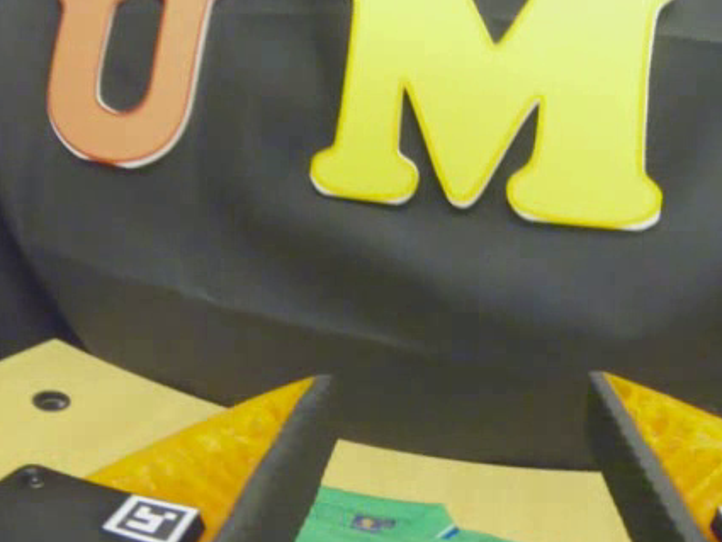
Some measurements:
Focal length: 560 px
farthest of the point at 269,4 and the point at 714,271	the point at 269,4
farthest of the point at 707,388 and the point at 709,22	the point at 707,388
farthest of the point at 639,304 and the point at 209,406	the point at 209,406
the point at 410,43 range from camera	48.5 centimeters
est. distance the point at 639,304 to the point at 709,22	32.3 centimeters
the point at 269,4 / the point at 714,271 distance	56.5 centimeters
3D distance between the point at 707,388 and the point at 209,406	60.4 centimeters
